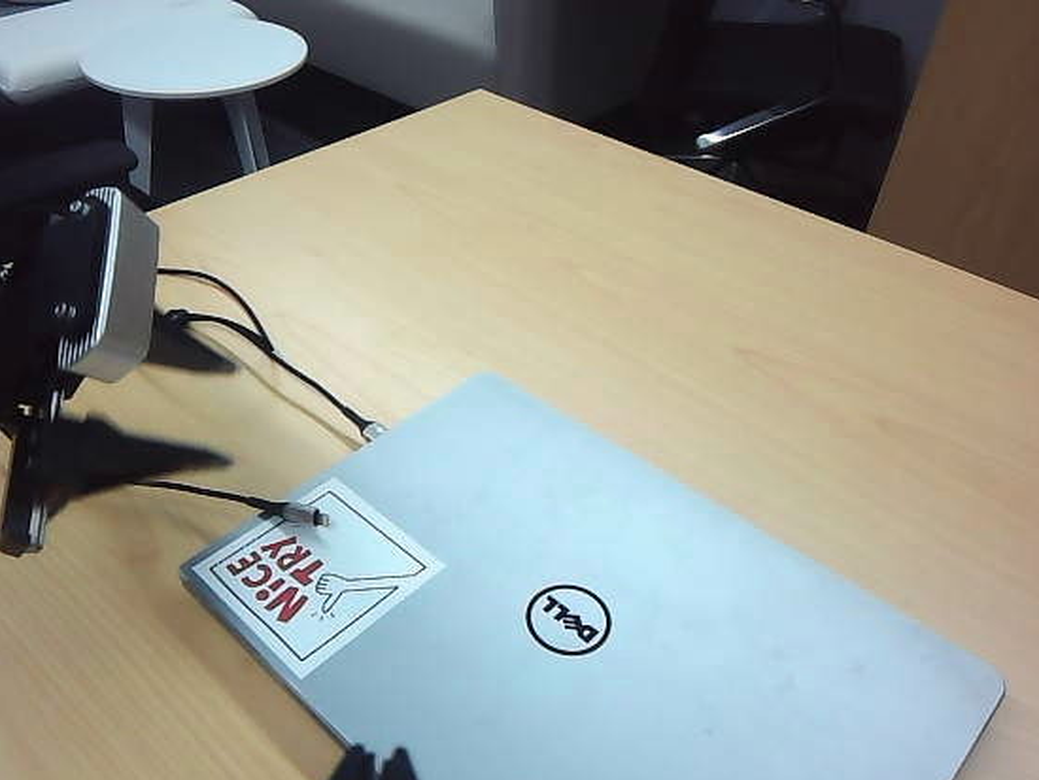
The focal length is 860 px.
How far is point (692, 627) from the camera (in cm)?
40.5
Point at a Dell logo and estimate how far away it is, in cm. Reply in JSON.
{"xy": [567, 614], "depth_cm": 40.9}
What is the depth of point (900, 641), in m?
0.400
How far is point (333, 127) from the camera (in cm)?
253.4
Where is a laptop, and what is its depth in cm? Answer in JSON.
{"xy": [647, 707], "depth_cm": 37.4}
